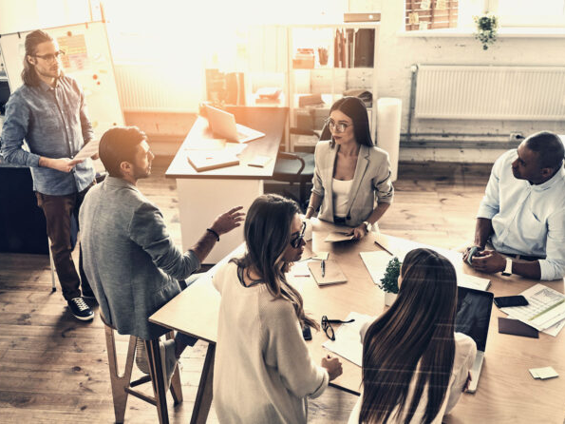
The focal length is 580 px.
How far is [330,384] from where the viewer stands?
2.01 metres

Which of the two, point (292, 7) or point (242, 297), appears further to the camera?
point (292, 7)

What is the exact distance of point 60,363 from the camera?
338cm

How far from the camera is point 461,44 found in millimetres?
5665

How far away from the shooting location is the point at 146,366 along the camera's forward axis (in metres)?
2.71

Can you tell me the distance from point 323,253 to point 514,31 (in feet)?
13.1

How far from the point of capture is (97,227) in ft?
7.71

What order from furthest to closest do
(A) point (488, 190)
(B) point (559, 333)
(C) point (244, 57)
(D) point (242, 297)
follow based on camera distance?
(C) point (244, 57) → (A) point (488, 190) → (B) point (559, 333) → (D) point (242, 297)

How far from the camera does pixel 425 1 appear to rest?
18.3 feet

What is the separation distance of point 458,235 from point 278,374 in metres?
3.23

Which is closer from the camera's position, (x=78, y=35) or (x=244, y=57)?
(x=78, y=35)

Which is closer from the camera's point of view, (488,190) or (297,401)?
(297,401)

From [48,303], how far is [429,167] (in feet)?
12.8

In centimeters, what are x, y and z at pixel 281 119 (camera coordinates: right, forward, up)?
(-1, 489, 78)

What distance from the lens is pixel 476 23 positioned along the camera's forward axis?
5.48 metres

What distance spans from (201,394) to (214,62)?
12.5 feet

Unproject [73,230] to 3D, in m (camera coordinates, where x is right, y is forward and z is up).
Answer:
(-1.60, 4.45, -0.14)

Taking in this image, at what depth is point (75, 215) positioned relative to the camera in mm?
4070

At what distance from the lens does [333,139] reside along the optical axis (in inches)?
127

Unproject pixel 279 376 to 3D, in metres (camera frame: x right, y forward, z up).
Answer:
(-0.01, 1.79, -0.51)

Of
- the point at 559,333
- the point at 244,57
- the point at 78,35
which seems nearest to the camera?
the point at 559,333

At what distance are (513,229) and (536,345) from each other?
864mm

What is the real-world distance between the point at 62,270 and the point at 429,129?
3956 mm
